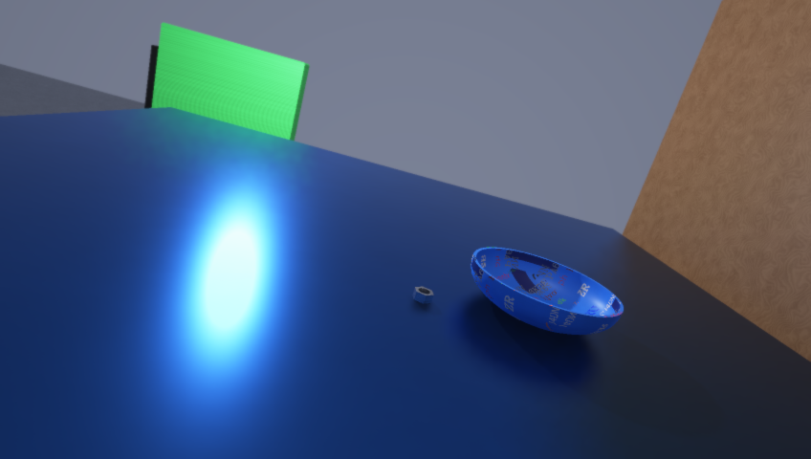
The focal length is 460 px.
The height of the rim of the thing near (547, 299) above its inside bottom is 3.3 cm.
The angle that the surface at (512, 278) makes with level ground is 31°.
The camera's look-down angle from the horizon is 16°.
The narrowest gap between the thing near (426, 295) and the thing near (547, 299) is 4.5 cm.
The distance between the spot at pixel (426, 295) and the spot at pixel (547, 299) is 15.9 cm.
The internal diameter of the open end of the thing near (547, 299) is 14.0 cm.
